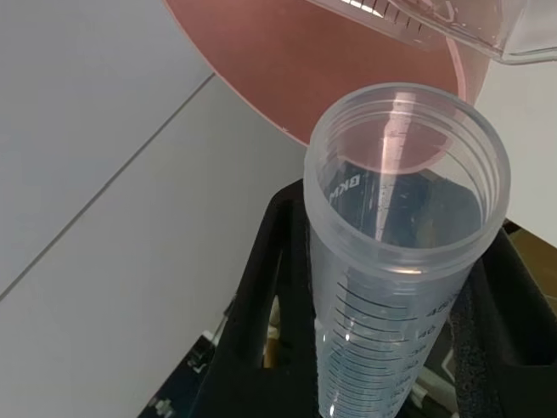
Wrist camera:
Depth to the surface at (399,70), please.
It's 25.3 cm away.
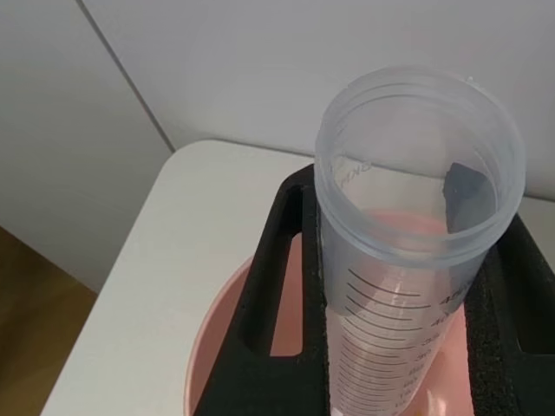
Depth to the surface at (490,64), please.
It's 24.0 cm away.
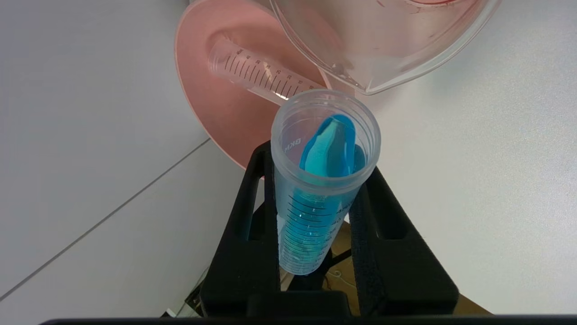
Depth to the emptied tube at (259,76), please.
It's 23.0 cm away.
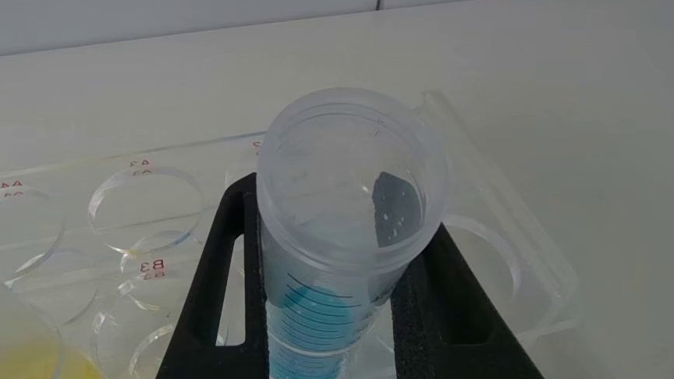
Depth to the surface at (376,352), please.
It's 18.8 cm away.
